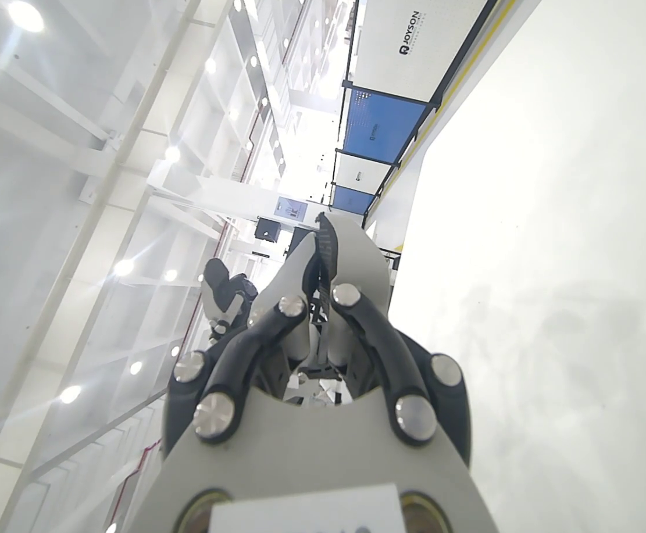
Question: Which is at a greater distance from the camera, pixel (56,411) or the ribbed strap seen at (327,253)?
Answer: pixel (56,411)

